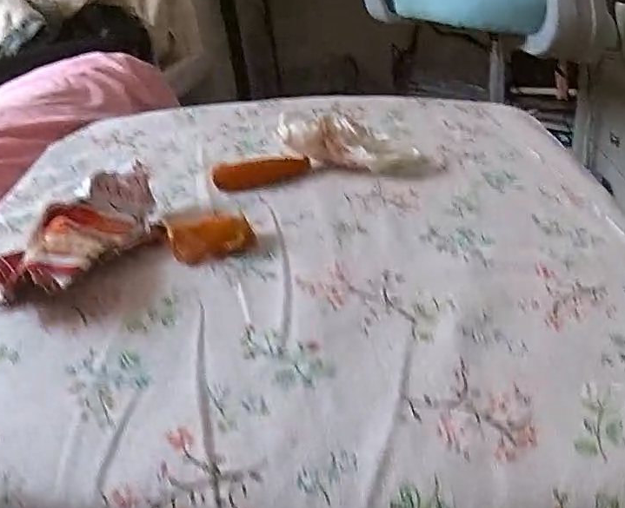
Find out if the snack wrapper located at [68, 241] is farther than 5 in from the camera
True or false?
True.

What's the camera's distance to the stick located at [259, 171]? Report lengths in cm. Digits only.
39.1

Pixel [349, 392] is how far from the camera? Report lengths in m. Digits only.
0.208

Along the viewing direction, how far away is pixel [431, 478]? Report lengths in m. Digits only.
0.170

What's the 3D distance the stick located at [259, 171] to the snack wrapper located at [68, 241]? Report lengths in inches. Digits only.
6.2

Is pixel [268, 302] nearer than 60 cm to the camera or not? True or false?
True.

